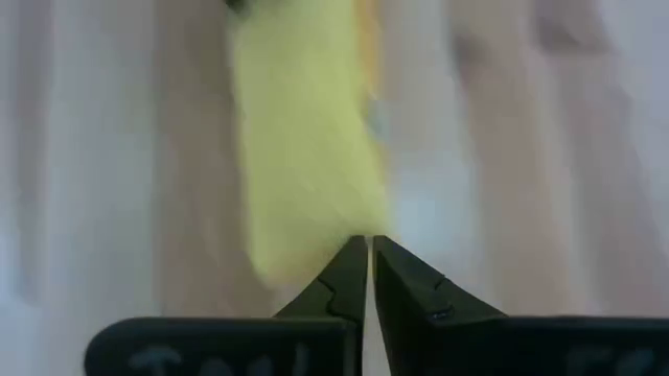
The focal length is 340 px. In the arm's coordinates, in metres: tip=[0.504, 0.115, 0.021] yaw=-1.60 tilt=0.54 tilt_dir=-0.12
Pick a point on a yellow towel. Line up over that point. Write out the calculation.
Yellow towel: pixel (317, 202)
Going straight down, the gripper lands at: (356, 247)
Error right in the picture ≈ -0.017 m
Error up in the picture ≈ 0.019 m
Picture right, in the arm's axes = (cos(yaw), sin(yaw)) = (cos(-1.60), sin(-1.60)) = (-0.029, -1.000)
Picture up, in the arm's axes = (-sin(yaw), cos(yaw)) = (1.000, -0.029)
Move = error right × picture right + error up × picture up = -0.017 × (-0.029, -1.000) + 0.019 × (1.000, -0.029) = (0.019, 0.016) m
Goal = tip + move = (0.504, 0.115) + (0.019, 0.016) = (0.523, 0.131) m
Length of the move = √(0.019² + 0.016²) = 0.025 m
Already lined up (within 0.02 m)? 0.025 ≥ 0.02, so no
